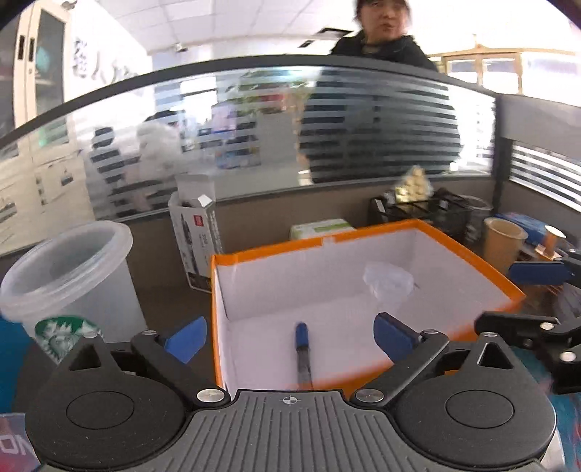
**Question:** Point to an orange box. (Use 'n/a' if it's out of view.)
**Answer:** (367, 234)

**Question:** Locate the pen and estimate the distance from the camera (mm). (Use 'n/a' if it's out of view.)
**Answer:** (303, 354), 285 millimeters

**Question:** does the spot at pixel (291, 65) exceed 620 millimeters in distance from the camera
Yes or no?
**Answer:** No.

